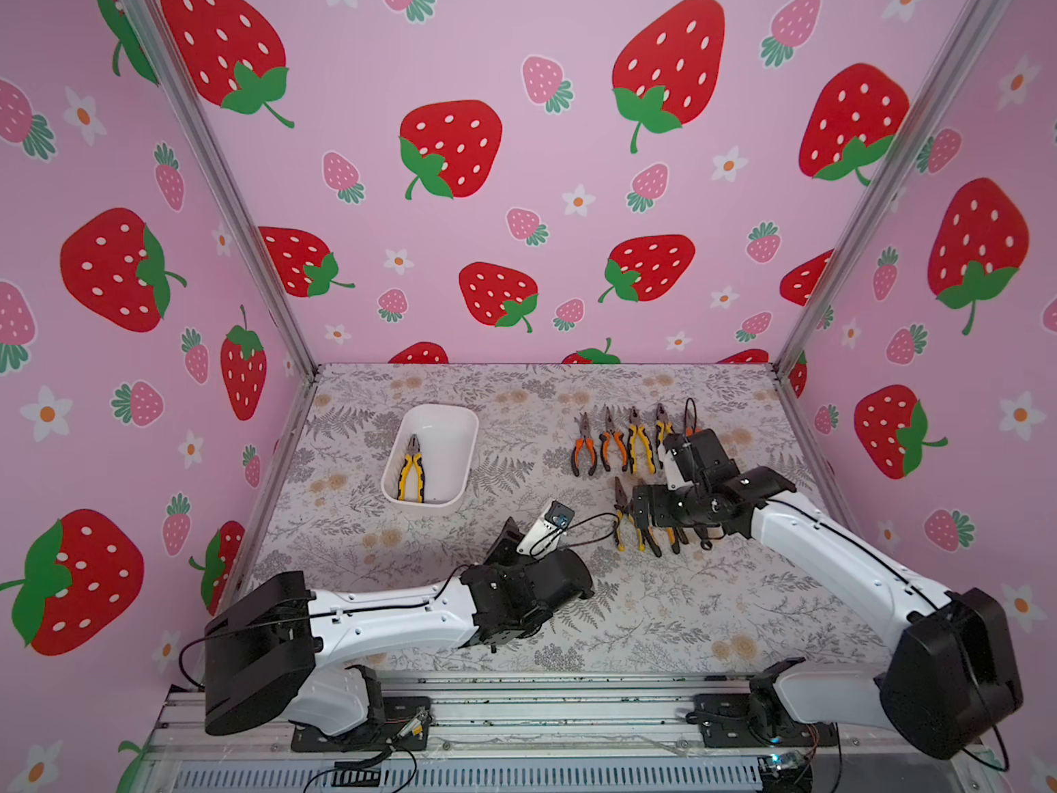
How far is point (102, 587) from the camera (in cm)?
65.1
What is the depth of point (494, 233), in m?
1.00
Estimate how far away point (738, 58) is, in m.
0.78
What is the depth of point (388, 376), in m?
1.21
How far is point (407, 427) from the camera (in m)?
1.06
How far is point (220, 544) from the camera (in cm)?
91.8
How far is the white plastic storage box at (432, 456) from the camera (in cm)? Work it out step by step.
Opposite edges: (424, 508), (439, 403)
Actual size ≈ 22.5 cm
Apparent size = √((439 − 424)² + (508 − 403)²) = 106 px
Focal length ≈ 500 px
Depth = focal length × actual size ÷ apparent size = 500 × 22.5 ÷ 106 = 106.1 cm
